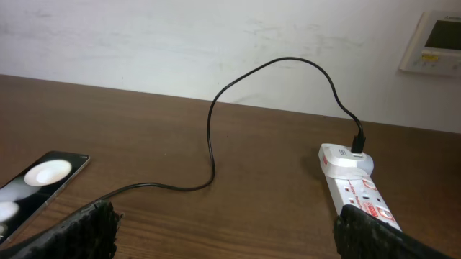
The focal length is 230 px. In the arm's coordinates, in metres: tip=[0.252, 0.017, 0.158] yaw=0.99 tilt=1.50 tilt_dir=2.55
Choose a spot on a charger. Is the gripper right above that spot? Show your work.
Charger: pixel (209, 140)
Where the gripper would land: below the picture
Offset right in the picture ≈ -0.025 m
Offset up in the picture ≈ 0.319 m
Picture right, in the arm's axes = (cos(yaw), sin(yaw)) = (cos(0.99), sin(0.99)) = (0.549, 0.836)
Picture up, in the arm's axes = (-sin(yaw), cos(yaw)) = (-0.836, 0.549)
Move = offset right × picture right + offset up × picture up = -0.025 × (0.549, 0.836) + 0.319 × (-0.836, 0.549) = (-0.280, 0.154) m
New position = tip + move = (0.252, 0.017) + (-0.280, 0.154) = (-0.028, 0.171) m
Length of the move = √((-0.280)² + 0.154²) = 0.320 m
Lined up (within 0.02 m)? 0.320 ≥ 0.02, so no
